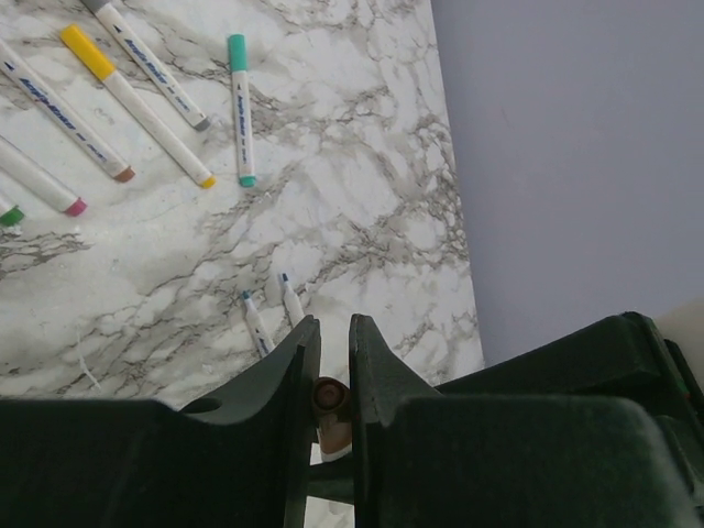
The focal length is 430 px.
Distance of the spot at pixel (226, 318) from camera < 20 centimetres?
No.
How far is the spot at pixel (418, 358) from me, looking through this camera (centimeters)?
Roughly 55.4 centimetres.
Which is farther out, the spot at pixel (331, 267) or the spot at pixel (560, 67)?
The spot at pixel (560, 67).
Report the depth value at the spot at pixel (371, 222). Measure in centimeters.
Roughly 49.1 centimetres.
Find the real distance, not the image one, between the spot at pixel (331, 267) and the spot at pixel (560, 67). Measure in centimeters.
Roughly 46.0 centimetres.
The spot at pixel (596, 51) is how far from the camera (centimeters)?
Roughly 57.9 centimetres.
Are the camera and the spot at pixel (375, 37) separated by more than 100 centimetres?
No.
